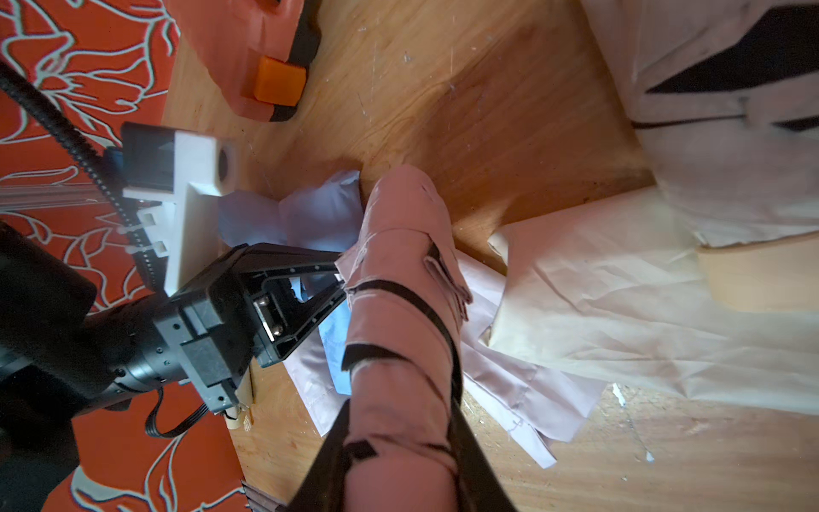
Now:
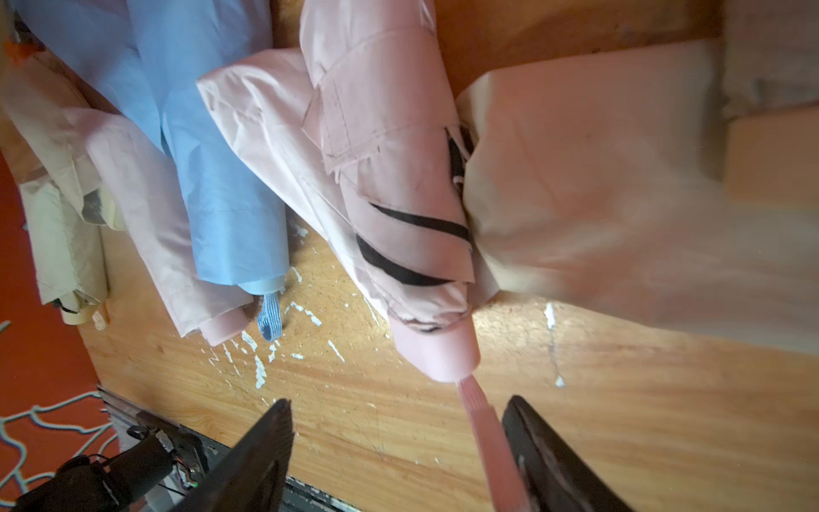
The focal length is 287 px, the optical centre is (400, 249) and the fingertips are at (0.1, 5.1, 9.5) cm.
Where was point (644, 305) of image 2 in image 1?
[678, 380]
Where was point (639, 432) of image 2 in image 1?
[749, 507]
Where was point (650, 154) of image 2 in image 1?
[644, 266]
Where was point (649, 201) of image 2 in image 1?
[654, 298]
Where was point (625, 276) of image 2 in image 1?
[655, 358]
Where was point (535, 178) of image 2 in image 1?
[556, 296]
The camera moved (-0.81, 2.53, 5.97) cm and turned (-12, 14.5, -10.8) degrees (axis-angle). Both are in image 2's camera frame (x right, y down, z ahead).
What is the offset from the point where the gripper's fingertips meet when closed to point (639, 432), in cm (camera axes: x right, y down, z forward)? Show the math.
Same point in image 1: (749, 507)
Lens distortion: small
Corrected for the turn = (749, 507) rotated by (12, -14.5, 10.8) degrees = (548, 415)
Shift in x = 548 - 639 = -91 px
Pixels from centre = 548 - 400 = 148 px
Depth = (focal length · move right - pixels from centre · move ahead) / shift = (287 · (-0.81) - 148 · 5.97) / (-91) = (-232.47 - 883.56) / (-91) = -1116.03 / (-91) = 12.3 cm
Right of the camera ≈ 10.3 cm
Down from the camera ≈ 7.3 cm
From the fingertips = (right, down, depth) - fingertips = (10.3, 7.3, 12.3) - (0.1, 5.1, 9.5) = (10.2, 2.2, 2.8) cm
Would closing now pinch that exact spot? no
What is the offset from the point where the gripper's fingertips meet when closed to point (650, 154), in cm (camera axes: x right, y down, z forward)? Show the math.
Same point in image 1: (644, 266)
Lens distortion: small
Corrected for the turn = (644, 266) rotated by (12, -14.5, 10.8) degrees = (538, 240)
Shift in x = 538 - 650 = -112 px
Pixels from centre = 538 - 400 = 138 px
Depth = (focal length · move right - pixels from centre · move ahead) / shift = (287 · (-0.81) - 138 · 5.97) / (-112) = (-232.47 - 823.86) / (-112) = -1056.33 / (-112) = 9.4 cm
Right of the camera ≈ 8.2 cm
Down from the camera ≈ -2.9 cm
From the fingertips = (right, down, depth) - fingertips = (8.2, -2.9, 9.4) - (0.1, 5.1, 9.5) = (8.1, -8.0, -0.1) cm
Would closing now pinch that exact spot? no
